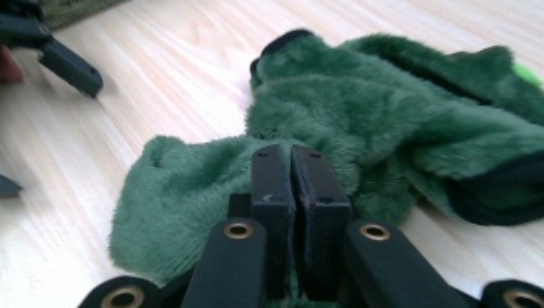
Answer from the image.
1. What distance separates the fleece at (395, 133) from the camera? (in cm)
14.8 cm
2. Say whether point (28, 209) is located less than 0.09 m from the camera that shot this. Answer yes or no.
No
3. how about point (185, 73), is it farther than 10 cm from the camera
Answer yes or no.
Yes
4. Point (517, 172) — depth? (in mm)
135 mm
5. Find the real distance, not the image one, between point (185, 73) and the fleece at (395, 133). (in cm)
16.2 cm
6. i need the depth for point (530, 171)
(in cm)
13.4 cm
